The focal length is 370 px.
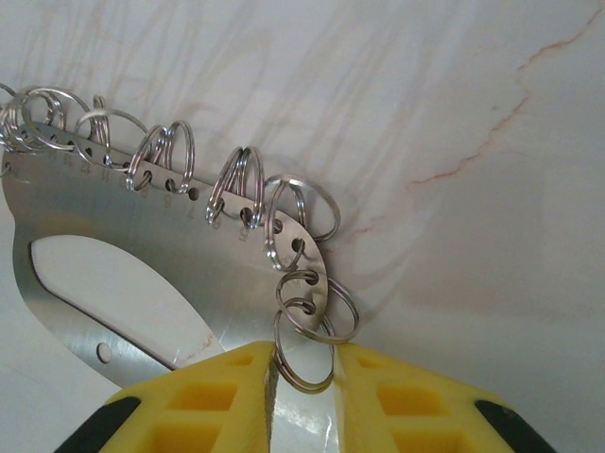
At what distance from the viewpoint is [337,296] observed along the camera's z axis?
0.10 metres

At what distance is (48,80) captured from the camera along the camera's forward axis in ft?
0.48

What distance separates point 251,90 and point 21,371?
0.16 meters

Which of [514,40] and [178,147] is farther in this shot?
[178,147]

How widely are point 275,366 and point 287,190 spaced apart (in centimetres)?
4.9

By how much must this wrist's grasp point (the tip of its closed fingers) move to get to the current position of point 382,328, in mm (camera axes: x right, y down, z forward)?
(20, -6, 5)

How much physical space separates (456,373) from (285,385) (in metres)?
0.05

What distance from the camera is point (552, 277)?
3.28 inches

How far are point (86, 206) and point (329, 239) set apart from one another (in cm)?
9.8

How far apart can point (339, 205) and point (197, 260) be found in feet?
0.17

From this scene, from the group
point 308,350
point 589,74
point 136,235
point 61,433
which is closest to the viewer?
point 589,74

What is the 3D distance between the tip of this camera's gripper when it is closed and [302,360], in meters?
0.01

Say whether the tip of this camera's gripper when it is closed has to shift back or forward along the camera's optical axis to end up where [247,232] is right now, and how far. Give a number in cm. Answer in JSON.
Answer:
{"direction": "forward", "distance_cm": 2.0}

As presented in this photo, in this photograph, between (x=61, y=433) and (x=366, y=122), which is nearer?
(x=366, y=122)

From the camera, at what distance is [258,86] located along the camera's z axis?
0.360 feet

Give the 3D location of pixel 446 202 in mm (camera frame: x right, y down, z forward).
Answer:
(36, -6, 91)

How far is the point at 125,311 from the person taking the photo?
0.445ft

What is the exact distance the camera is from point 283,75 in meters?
0.11

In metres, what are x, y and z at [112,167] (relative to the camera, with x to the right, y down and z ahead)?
(-0.068, -0.021, 0.134)

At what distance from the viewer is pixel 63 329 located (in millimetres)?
150

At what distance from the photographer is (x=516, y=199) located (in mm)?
85

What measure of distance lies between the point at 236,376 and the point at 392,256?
0.05 m

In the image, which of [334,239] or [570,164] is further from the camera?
[334,239]

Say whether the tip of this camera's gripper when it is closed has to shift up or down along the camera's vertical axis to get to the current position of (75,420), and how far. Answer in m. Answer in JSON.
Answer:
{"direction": "down", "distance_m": 0.046}

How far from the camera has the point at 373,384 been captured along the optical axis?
2.74 inches

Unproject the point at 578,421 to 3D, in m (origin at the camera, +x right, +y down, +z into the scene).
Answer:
(0.062, 0.044, 0.083)

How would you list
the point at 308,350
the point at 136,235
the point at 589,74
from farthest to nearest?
1. the point at 136,235
2. the point at 308,350
3. the point at 589,74
